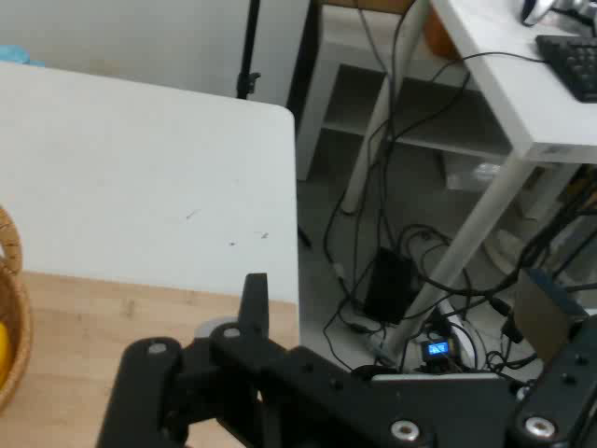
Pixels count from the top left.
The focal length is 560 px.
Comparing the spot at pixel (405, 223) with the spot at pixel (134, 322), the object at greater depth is the spot at pixel (405, 223).
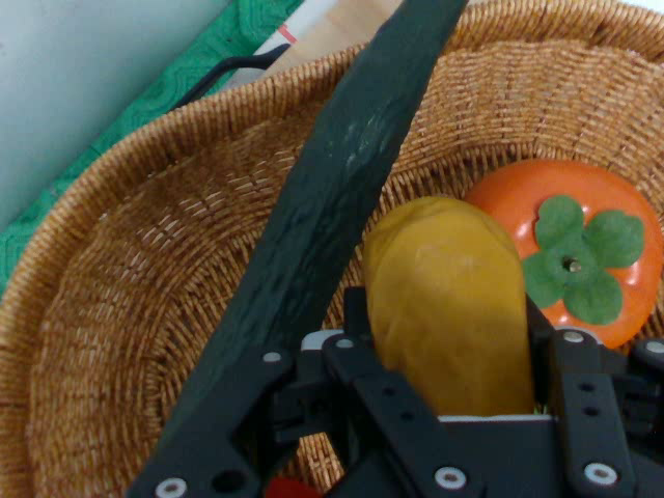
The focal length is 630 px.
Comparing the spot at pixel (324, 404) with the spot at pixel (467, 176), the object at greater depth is the spot at pixel (467, 176).
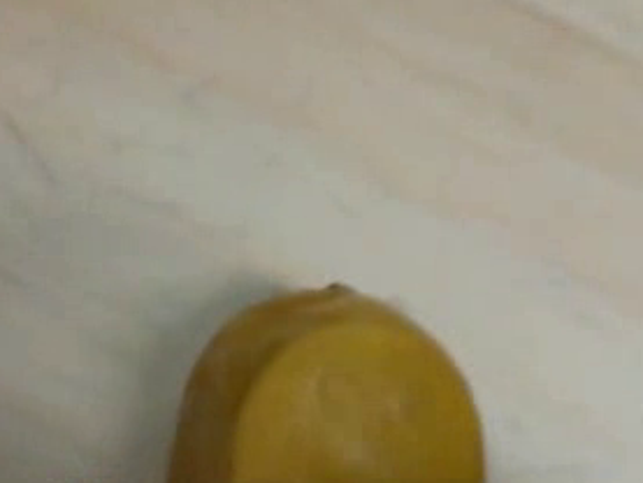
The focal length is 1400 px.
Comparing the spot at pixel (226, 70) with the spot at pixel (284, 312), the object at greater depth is the spot at pixel (226, 70).
